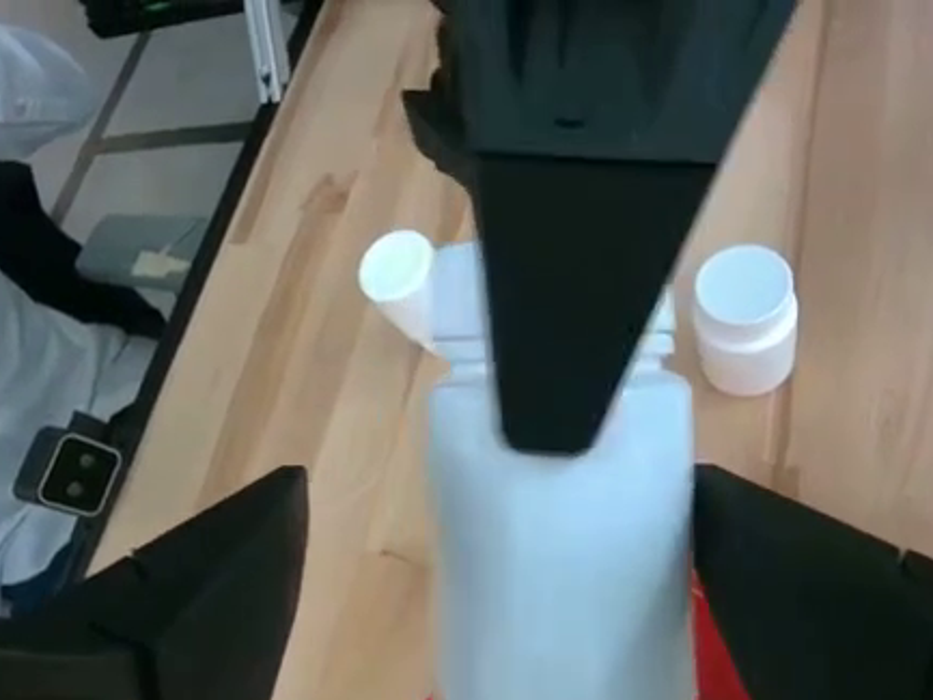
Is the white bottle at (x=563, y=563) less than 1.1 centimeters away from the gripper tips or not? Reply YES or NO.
NO
